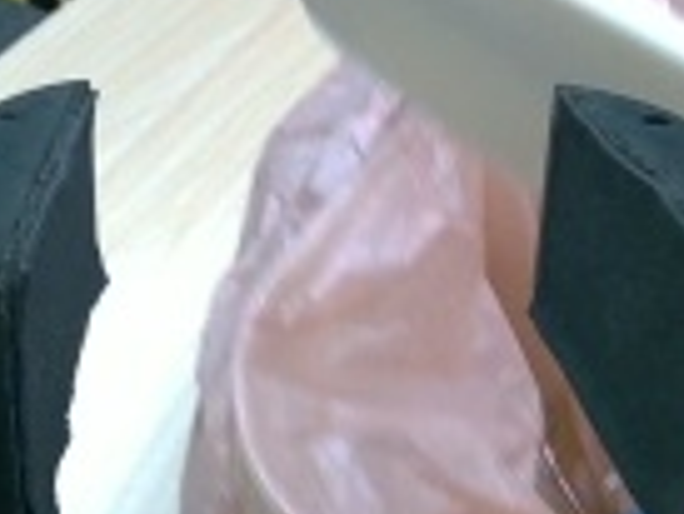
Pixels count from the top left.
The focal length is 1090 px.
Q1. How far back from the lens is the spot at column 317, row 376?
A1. about 17.4 cm

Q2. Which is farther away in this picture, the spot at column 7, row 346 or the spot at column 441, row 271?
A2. the spot at column 441, row 271

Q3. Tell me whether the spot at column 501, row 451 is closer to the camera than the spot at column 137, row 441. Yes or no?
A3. yes

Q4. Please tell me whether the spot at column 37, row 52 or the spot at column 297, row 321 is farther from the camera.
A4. the spot at column 37, row 52

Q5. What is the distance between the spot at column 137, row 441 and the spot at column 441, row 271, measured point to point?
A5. about 32.5 cm

